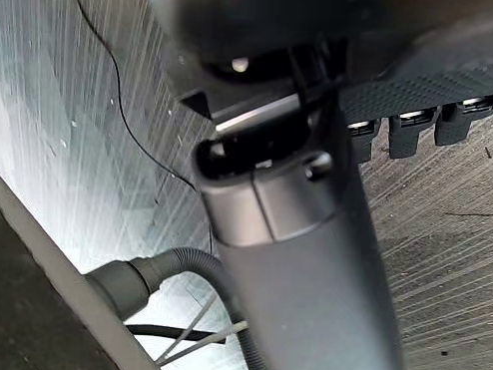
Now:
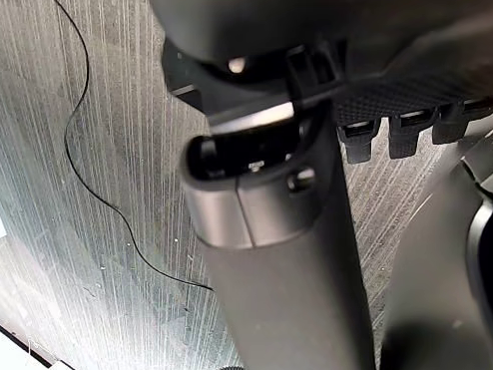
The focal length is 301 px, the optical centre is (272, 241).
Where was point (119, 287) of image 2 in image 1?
[87, 153]
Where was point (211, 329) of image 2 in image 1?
[176, 231]
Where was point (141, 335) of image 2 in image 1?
[97, 216]
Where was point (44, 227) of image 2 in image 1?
[17, 52]
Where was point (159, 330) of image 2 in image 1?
[119, 216]
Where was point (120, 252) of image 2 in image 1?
[99, 109]
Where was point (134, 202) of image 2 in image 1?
[133, 46]
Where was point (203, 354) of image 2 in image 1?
hidden
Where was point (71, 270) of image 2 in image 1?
[36, 116]
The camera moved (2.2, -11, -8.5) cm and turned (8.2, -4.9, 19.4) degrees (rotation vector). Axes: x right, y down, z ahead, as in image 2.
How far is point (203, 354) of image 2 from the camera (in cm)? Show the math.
In image 1: hidden, so can't triangulate
Depth by eye ~ 104.3 cm
